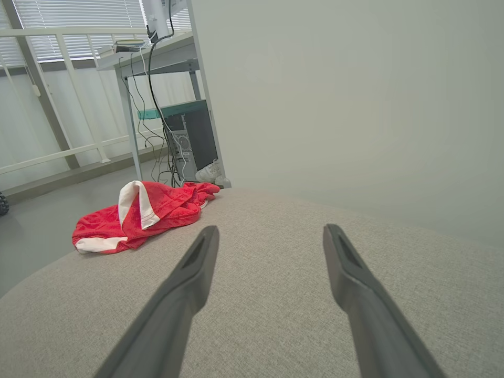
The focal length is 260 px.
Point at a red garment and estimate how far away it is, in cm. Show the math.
Pixel: (156, 208)
Edge pixels: (131, 182), (154, 234)
Span in the image = sqrt((154 - 131)**2 + (234 - 182)**2) = 57 px
Real span ~ 8.6 cm
Distance = focal length * real span / span in the image = 260 * 8.6 / 57 = 39.2 cm
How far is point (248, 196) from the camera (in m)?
0.551
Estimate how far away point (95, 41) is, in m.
1.949
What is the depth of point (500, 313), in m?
0.211
